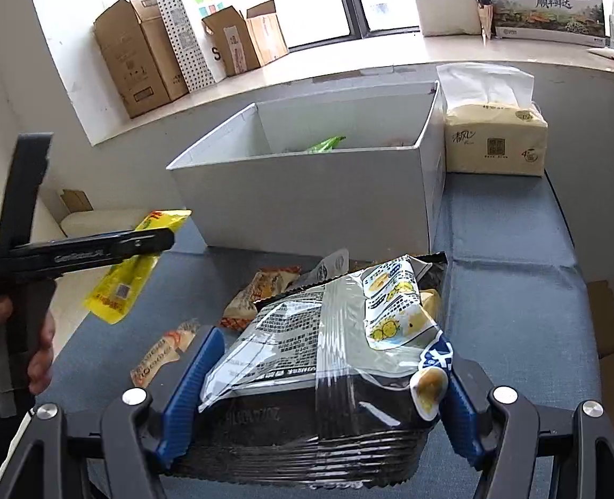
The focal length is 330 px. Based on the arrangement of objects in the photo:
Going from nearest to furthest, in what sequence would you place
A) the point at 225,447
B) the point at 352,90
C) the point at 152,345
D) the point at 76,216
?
the point at 225,447 → the point at 152,345 → the point at 352,90 → the point at 76,216

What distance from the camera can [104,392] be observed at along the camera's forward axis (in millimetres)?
278

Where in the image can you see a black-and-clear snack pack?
(328, 381)

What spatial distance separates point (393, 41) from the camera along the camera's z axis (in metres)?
0.69

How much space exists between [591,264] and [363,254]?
587mm

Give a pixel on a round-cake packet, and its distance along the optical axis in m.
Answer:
(162, 352), 0.277 m

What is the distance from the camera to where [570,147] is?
1.287 ft

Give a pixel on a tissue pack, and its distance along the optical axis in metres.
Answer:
[495,134], 0.331 metres

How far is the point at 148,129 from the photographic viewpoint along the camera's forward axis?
715 mm

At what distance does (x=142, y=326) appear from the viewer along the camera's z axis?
34.1 cm

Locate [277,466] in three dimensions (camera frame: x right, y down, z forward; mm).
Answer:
(-9, 63, 80)

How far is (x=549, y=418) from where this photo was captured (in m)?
0.06

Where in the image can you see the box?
(323, 200)

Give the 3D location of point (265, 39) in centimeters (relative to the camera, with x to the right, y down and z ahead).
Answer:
(-12.9, -63.2, 83.9)

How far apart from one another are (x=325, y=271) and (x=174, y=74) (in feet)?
2.87

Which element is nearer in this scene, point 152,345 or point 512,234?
point 512,234

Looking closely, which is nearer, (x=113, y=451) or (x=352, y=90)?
(x=113, y=451)

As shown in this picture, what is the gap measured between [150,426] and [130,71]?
1095 millimetres

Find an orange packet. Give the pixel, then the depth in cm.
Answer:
(265, 288), 30.6 cm

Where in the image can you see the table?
(505, 302)

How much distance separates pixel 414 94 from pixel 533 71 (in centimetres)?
21.3

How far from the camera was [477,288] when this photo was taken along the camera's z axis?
0.838 ft

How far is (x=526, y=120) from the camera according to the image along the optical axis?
0.31 meters
